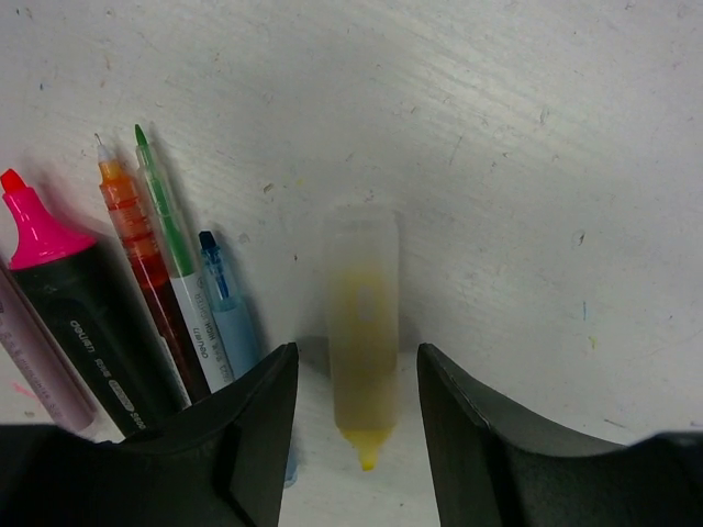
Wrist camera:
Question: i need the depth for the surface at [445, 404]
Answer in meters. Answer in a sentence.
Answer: The camera sees the surface at [445, 404] at a depth of 0.10 meters.

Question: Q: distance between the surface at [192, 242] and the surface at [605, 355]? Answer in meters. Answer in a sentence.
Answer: The distance from the surface at [192, 242] to the surface at [605, 355] is 0.15 meters.

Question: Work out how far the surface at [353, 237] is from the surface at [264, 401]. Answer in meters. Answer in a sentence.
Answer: The 3D distance between the surface at [353, 237] and the surface at [264, 401] comes to 0.06 meters.

